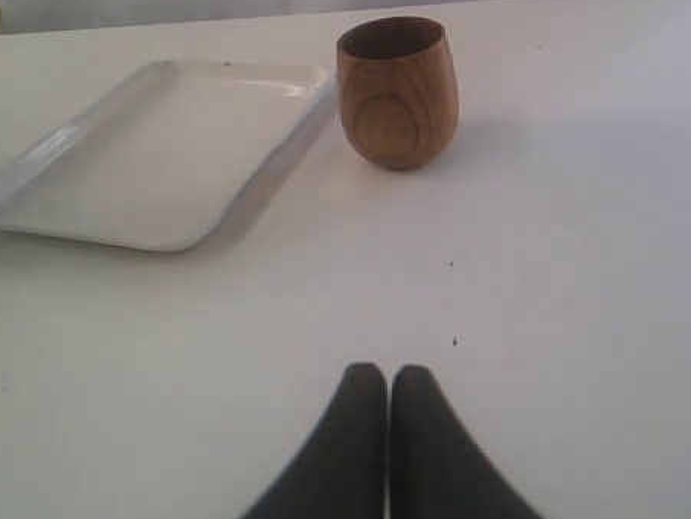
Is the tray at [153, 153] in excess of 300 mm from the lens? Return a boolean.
True

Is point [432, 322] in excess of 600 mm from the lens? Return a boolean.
False

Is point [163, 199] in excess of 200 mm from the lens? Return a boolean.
True

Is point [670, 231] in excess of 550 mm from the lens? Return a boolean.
False

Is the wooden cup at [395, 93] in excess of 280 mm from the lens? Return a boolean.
True

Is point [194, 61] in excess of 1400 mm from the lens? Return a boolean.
False

